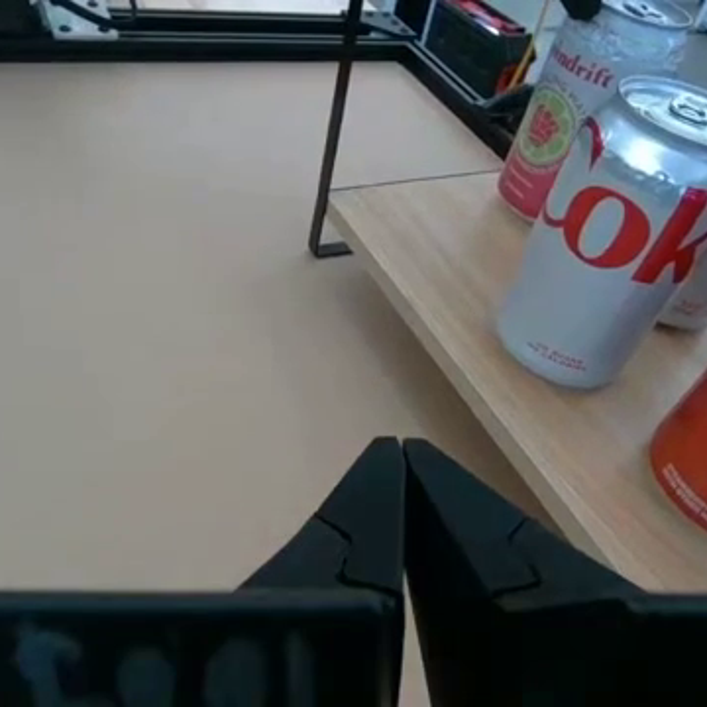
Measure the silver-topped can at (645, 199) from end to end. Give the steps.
Real span ≈ 13.0 cm
Endpoints: (554, 382), (701, 89)
Apparent span = √((701 − 554)² + (382 − 89)²) = 328 px
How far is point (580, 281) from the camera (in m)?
0.26
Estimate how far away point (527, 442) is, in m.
0.27
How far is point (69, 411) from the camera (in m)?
0.29
